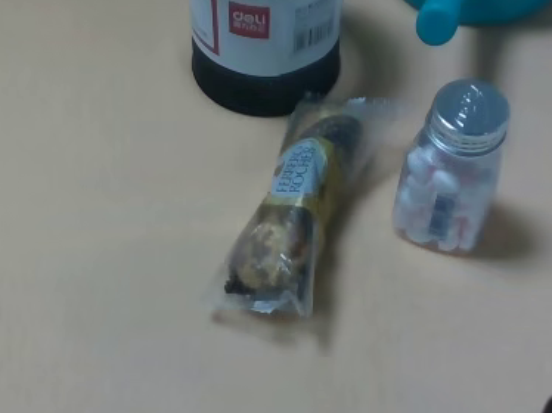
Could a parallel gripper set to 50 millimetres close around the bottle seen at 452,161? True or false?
True
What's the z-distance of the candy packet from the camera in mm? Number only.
419
